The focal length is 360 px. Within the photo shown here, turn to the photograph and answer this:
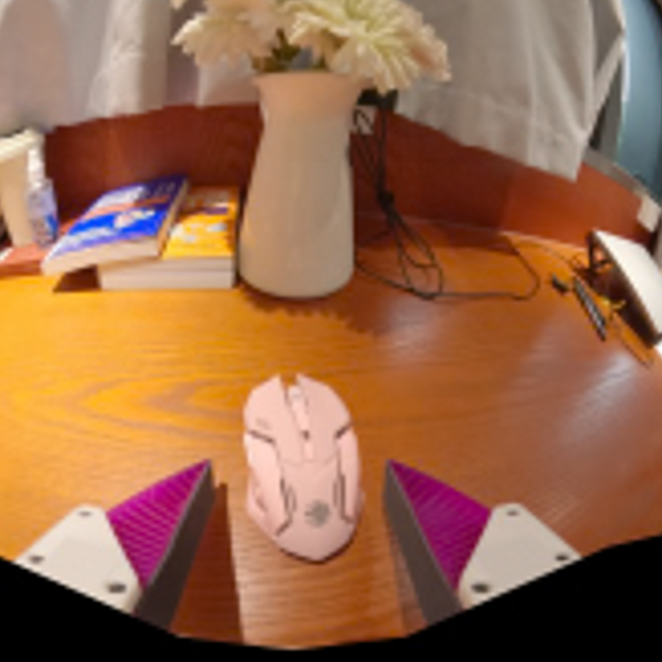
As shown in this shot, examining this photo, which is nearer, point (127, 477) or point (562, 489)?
point (127, 477)

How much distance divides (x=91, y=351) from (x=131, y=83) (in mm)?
259

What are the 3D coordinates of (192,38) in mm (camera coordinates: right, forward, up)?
(-102, 193, 236)

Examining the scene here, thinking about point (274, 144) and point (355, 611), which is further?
point (274, 144)

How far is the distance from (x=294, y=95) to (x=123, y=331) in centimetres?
25.5

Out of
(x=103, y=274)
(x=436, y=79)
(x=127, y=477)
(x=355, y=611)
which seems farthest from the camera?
(x=103, y=274)

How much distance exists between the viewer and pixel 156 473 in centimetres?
19.5

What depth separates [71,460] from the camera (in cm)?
18.2

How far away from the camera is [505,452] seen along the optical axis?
24.4 centimetres

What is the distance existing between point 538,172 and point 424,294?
0.43 meters

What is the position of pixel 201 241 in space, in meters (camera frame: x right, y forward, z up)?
(-0.135, 0.348, 0.094)

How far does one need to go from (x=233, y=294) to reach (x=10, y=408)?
0.25 meters

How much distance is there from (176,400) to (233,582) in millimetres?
140

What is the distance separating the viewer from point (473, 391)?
290 millimetres

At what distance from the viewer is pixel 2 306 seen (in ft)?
0.91

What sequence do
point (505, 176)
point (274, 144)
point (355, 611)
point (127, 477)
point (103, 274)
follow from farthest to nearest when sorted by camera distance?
point (505, 176) → point (103, 274) → point (274, 144) → point (127, 477) → point (355, 611)

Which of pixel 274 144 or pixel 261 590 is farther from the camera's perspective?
pixel 274 144

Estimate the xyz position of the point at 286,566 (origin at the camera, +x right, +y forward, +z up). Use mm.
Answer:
(-21, 166, -132)

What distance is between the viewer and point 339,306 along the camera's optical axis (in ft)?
1.17

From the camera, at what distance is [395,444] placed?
242mm

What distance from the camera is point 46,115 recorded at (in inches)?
10.89

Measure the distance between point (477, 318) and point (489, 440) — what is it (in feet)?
0.54

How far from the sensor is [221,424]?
0.23 m
